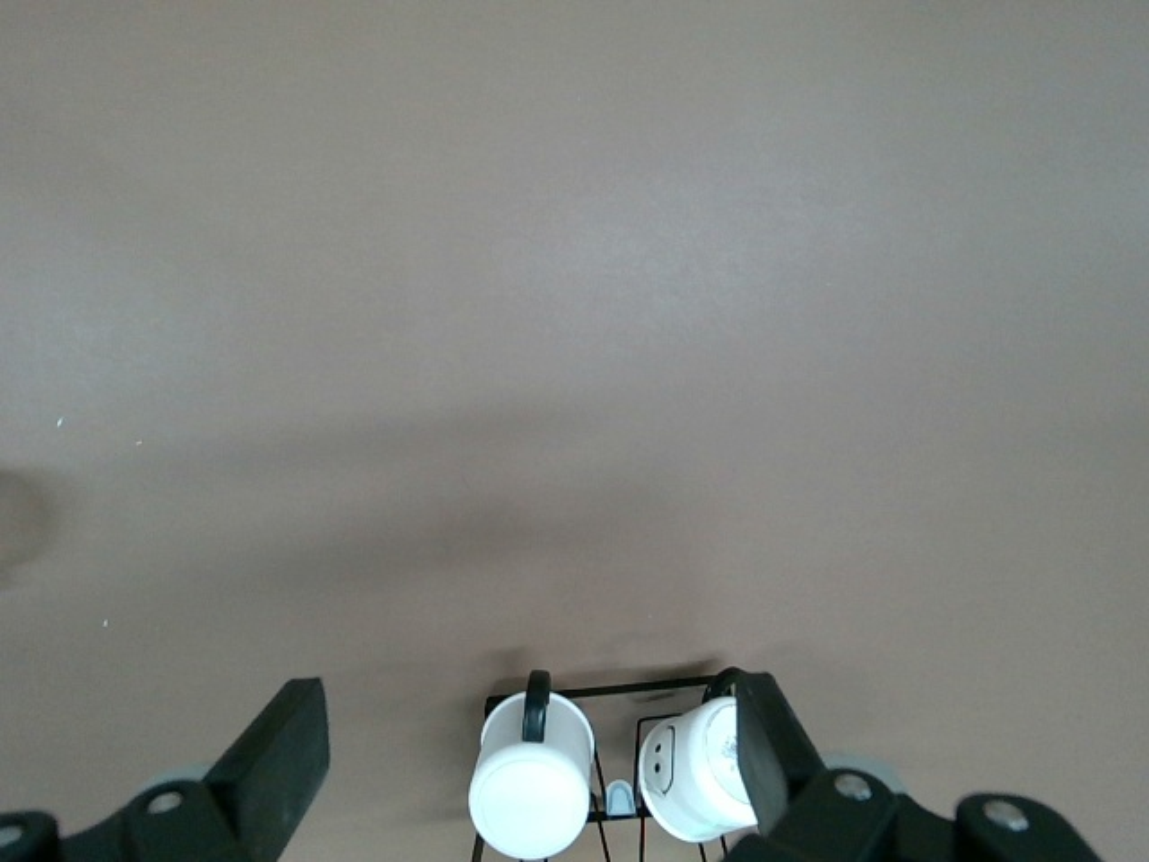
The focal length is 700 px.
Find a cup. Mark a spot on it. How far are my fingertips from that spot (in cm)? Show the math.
Where the fingertips would meet: pixel (533, 686), depth ≈ 16.4 cm
Cup: pixel (528, 798), depth ≈ 48.4 cm
Ahead = object depth − fingertip depth = 48.4 − 16.4 = 32.0 cm
Right of the fingertips ≈ -2.4 cm
Down from the fingertips ≈ 19.5 cm
Total distance = √(ahead² + right² + down²) = √(32.0² + (-2.4)² + 19.5²) = 37.6 cm
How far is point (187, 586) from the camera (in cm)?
62.1
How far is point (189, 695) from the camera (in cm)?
63.8
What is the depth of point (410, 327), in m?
0.585
